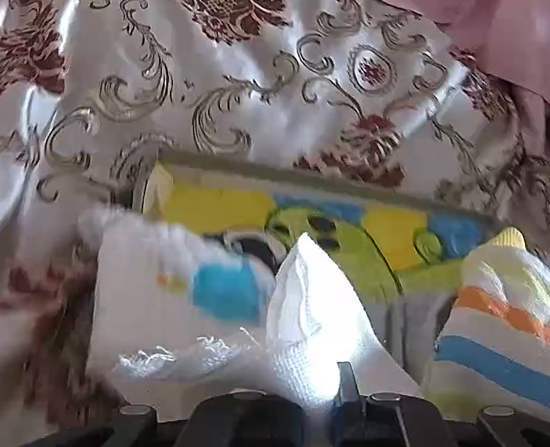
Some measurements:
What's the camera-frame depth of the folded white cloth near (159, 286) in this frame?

0.255 m or so.

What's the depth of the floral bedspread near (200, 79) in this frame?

0.499 m or so.

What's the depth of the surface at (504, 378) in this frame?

0.170 m or so.

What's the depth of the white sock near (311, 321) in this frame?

0.142 m or so.

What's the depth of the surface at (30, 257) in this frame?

0.313 m or so.

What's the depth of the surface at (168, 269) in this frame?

0.267 m or so.

